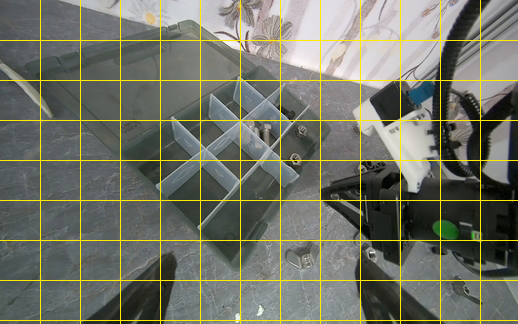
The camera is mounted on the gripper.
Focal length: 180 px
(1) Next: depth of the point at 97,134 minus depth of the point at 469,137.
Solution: 9 cm.
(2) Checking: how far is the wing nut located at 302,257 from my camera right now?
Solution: 27 cm.
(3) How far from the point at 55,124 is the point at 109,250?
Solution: 18 cm.
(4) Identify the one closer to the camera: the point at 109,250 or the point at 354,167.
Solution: The point at 109,250.
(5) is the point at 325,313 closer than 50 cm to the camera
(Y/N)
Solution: Y.
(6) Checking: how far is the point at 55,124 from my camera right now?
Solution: 25 cm.
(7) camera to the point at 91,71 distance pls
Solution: 29 cm.
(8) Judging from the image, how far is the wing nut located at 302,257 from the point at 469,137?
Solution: 23 cm.
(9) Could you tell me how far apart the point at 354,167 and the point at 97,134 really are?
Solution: 46 cm.
